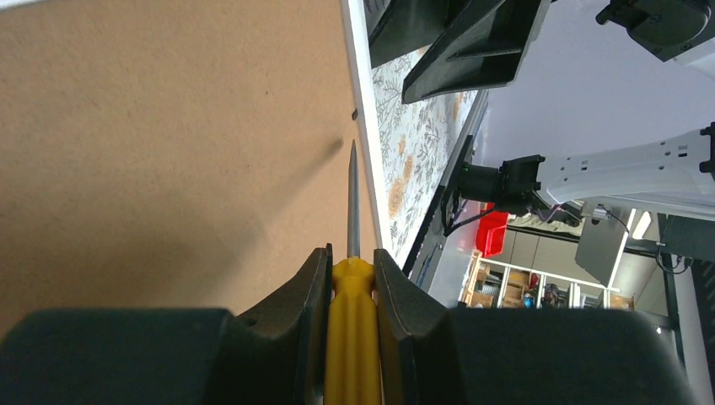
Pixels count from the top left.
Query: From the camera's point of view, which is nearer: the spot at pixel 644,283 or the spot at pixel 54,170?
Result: the spot at pixel 54,170
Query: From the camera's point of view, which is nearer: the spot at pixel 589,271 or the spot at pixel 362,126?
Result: the spot at pixel 362,126
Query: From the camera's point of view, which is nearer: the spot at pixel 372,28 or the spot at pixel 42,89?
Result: the spot at pixel 42,89
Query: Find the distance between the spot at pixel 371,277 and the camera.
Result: roughly 0.121 m
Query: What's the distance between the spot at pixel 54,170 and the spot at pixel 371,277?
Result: roughly 0.090 m
